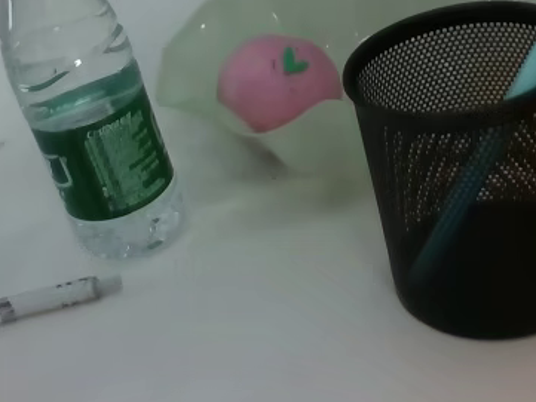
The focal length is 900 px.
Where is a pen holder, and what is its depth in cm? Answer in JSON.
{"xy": [512, 272], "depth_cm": 33.2}
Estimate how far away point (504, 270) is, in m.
0.33
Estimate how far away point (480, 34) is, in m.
0.36
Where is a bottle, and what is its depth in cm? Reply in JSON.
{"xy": [73, 74], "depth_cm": 40.4}
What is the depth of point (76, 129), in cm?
41.4
